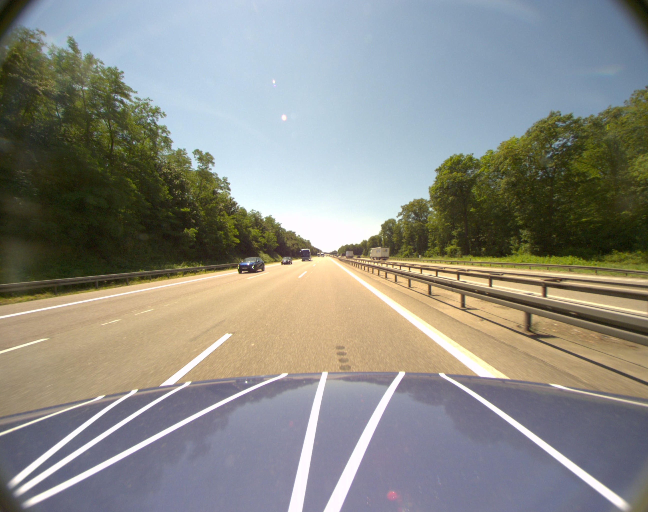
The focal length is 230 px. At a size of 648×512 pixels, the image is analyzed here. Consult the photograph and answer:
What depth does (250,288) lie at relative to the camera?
12071 mm

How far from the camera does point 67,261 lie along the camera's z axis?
15.6m

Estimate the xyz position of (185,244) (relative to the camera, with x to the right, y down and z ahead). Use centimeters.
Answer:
(-1732, -179, 2825)

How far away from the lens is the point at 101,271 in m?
15.9

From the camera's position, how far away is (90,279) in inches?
491

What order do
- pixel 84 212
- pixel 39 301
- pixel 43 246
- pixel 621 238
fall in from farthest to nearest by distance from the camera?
1. pixel 621 238
2. pixel 84 212
3. pixel 43 246
4. pixel 39 301

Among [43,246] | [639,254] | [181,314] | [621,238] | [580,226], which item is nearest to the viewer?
[181,314]

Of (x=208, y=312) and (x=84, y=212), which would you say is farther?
(x=84, y=212)

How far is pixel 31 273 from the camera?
1245 centimetres

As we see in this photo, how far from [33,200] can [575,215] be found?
6065 cm

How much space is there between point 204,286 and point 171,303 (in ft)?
16.9

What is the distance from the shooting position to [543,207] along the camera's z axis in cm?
3714

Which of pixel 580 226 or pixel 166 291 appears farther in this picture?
pixel 580 226

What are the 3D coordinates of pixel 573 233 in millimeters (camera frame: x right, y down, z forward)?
(42753, -4219, 39131)

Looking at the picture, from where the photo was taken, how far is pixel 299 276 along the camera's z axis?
18.1 meters

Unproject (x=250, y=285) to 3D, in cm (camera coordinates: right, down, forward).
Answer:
(-440, 158, 1339)

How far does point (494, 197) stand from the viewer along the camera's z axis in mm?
59507

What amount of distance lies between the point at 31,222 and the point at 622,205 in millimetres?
61166

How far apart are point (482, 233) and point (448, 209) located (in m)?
12.7

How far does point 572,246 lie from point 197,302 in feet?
165

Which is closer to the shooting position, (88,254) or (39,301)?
(39,301)

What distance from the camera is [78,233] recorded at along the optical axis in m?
15.8

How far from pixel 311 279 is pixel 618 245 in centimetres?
4440
